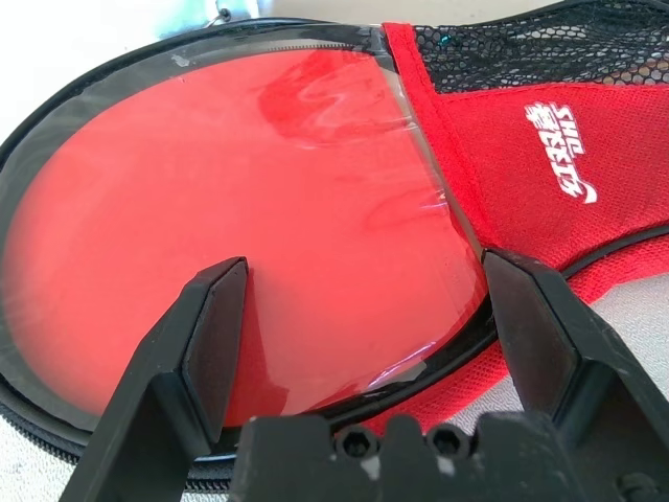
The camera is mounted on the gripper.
Prompt: what is distance between point (x=436, y=251) and point (x=98, y=209)
(Unit: m) Number only.
Response: 0.115

Prompt: Please estimate how far point (x=593, y=272) lies from point (x=259, y=294). (Unit: m) Number only.
Response: 0.099

Prompt: Looking at this photo, what's the depth of point (x=299, y=295), in m? Number only.
Response: 0.124

Prompt: depth from camera for point (x=104, y=277)
(Unit: m) Number only.
Response: 0.130

Prompt: How far away from the viewer does point (x=436, y=251) sit, in m? Number only.
Response: 0.128

Prompt: Give me the depth of point (x=39, y=275). (Unit: m) Number only.
Response: 0.131

Prompt: Which of point (x=98, y=209) or point (x=593, y=272) is the shorter distance from the camera?
Response: point (x=593, y=272)

